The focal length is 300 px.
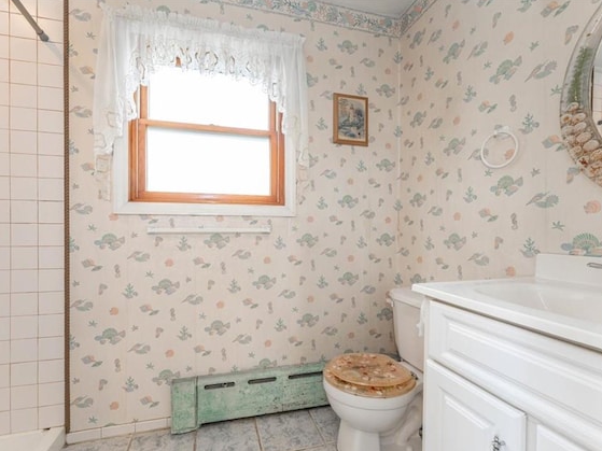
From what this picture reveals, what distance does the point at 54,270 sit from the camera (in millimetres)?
1434

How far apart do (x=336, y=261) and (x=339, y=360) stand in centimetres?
58

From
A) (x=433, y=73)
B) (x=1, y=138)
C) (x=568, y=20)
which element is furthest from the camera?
(x=433, y=73)

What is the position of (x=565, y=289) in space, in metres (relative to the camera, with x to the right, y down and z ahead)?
(0.84, 0.20, 0.99)

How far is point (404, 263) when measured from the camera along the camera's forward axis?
6.30 feet

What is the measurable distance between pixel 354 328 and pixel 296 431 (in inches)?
25.2

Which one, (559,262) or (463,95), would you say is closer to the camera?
(559,262)

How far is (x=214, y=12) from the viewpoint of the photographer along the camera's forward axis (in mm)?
1644

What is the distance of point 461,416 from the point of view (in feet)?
2.77

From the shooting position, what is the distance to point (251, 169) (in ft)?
5.87

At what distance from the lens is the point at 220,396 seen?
1579mm

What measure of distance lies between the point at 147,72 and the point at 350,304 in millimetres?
1694

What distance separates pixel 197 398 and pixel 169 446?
0.23 m

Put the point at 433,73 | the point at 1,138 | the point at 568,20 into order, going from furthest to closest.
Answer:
1. the point at 433,73
2. the point at 1,138
3. the point at 568,20

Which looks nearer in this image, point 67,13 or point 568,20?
point 568,20

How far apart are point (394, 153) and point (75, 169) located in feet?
5.88

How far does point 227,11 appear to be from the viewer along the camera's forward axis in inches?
65.5

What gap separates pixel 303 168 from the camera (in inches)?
70.5

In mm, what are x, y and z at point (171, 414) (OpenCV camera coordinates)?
(-663, 970, 1534)

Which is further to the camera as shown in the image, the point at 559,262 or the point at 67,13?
the point at 67,13

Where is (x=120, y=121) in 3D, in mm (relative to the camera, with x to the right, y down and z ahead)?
(-900, -520, 1485)

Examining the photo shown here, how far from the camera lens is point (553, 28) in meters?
1.15

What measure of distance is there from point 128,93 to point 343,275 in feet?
4.99
